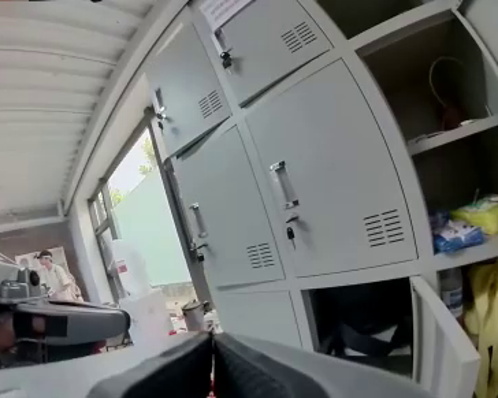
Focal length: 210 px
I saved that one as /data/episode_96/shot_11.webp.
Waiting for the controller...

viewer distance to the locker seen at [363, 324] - 48.1 cm.
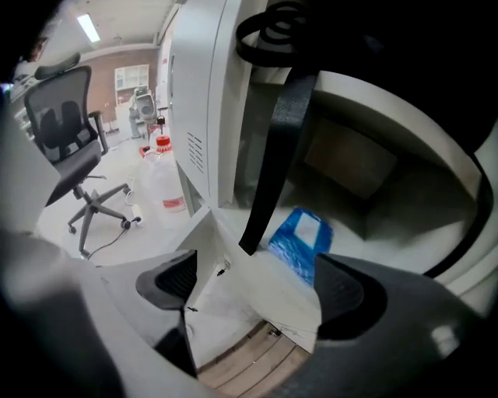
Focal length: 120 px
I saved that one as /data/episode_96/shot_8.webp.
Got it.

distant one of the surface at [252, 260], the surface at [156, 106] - The surface at [156, 106].
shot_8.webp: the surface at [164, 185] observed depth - 46.1 cm.
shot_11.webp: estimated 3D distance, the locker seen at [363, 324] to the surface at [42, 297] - 68.7 cm.
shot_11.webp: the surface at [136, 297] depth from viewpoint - 132.8 cm.
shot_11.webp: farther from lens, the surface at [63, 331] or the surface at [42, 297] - The surface at [42, 297].
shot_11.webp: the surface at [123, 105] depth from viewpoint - 182.6 cm.
